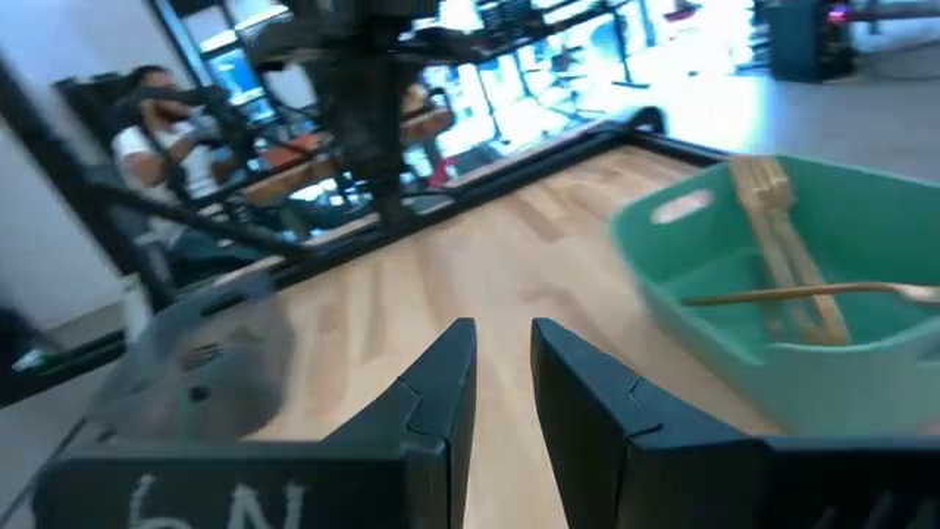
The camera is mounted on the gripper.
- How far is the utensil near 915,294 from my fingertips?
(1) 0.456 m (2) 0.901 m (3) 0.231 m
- 3
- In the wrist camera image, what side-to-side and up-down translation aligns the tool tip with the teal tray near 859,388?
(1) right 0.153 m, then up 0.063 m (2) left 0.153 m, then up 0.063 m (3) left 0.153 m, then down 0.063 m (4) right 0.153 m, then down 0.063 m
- 4
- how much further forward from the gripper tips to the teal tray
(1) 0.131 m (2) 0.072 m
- 2
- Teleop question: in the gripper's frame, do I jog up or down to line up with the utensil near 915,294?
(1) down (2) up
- 1
